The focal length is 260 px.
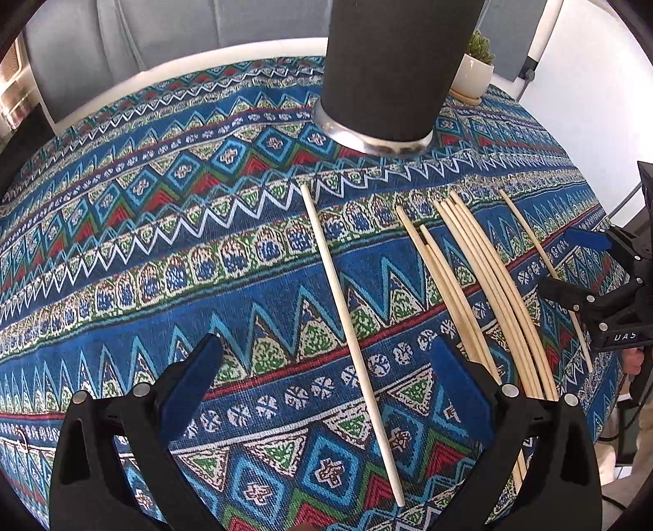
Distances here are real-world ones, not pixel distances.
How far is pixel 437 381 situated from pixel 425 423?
0.023m

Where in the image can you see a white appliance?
[589, 76]

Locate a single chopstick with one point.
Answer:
(352, 343)

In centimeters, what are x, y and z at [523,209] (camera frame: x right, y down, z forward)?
(18.9, -5.4, 18.9)

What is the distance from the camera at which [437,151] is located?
205 mm

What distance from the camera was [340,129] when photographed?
0.186 metres

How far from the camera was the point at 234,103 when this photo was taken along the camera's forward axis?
202 mm

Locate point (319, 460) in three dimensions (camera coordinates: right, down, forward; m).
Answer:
(-0.003, 0.091, 0.094)

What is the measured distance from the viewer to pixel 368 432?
103 millimetres

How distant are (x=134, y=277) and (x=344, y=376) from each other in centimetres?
13.2

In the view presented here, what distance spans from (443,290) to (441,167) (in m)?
0.111

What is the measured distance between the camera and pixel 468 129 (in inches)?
9.42

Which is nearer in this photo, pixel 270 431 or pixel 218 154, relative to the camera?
pixel 270 431

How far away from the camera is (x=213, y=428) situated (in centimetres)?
9.6

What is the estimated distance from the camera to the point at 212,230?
0.143m

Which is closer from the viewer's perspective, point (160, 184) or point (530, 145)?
point (160, 184)

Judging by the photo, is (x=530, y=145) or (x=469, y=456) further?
(x=530, y=145)

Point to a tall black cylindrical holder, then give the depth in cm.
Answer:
(393,64), 12.4 cm

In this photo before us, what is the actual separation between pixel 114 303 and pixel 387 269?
0.165m

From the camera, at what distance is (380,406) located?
0.110m
